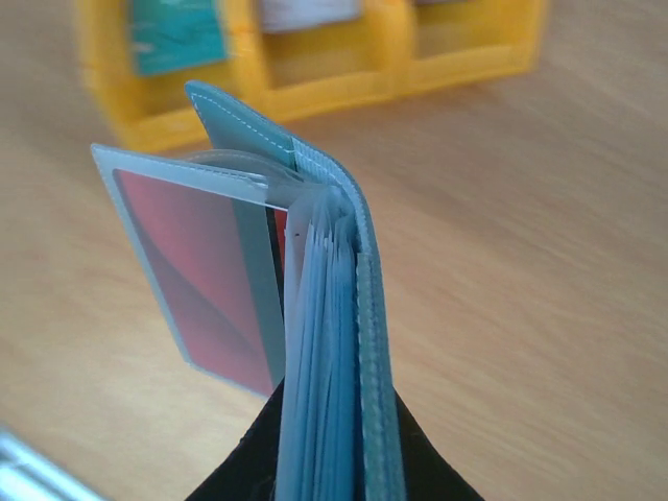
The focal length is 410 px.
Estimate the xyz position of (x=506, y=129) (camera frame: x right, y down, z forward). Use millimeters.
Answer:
(165, -110, 384)

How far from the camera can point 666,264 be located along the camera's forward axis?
370 millimetres

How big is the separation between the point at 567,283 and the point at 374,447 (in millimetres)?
370

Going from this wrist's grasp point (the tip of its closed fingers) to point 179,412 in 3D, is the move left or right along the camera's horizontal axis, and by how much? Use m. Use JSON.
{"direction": "left", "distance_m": 0.132}

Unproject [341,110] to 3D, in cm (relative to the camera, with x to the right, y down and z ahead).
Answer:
(1.0, -12.9, 38.4)

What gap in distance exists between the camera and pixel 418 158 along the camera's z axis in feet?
1.246

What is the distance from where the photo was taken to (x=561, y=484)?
0.348 metres

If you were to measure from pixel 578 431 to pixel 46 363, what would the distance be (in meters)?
0.469

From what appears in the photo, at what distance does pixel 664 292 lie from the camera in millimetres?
367

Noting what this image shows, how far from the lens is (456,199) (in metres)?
0.376

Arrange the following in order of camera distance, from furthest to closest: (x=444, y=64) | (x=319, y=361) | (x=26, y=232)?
(x=26, y=232)
(x=444, y=64)
(x=319, y=361)

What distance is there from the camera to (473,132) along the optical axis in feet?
1.257

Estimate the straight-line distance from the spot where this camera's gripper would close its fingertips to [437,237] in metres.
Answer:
0.296

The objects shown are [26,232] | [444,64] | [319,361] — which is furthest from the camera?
[26,232]

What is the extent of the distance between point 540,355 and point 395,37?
296 millimetres

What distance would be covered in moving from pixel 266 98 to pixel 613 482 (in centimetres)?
43.8

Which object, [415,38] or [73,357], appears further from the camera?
[415,38]

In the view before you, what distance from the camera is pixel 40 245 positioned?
1.210 feet

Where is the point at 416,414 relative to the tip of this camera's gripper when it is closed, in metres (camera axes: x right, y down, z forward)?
(0.074, 0.111, 0.258)

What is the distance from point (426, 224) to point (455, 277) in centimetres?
5.4

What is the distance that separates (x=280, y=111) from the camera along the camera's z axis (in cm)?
34.6

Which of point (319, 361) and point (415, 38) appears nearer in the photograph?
point (319, 361)

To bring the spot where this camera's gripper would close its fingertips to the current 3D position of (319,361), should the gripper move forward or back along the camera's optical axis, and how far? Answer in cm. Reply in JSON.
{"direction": "back", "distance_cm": 3.2}

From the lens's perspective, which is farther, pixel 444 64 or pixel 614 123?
pixel 614 123

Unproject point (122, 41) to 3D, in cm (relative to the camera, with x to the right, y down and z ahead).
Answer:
(-18.4, -18.2, 35.8)

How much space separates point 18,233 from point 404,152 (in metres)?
0.361

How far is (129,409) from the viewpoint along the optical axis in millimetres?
353
